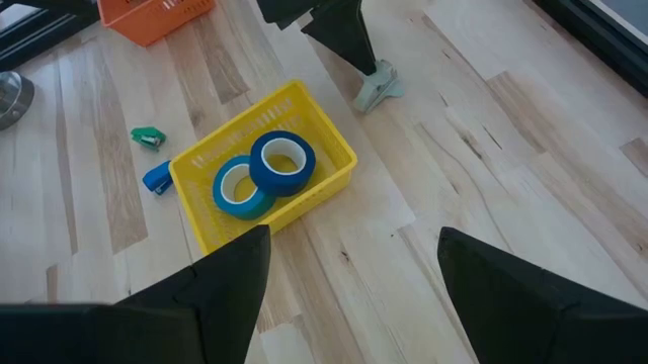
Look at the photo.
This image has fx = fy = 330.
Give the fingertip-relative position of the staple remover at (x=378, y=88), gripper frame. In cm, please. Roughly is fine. right: 4, up: 3, forward: 24
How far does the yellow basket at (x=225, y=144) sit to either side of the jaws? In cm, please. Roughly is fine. left: 11
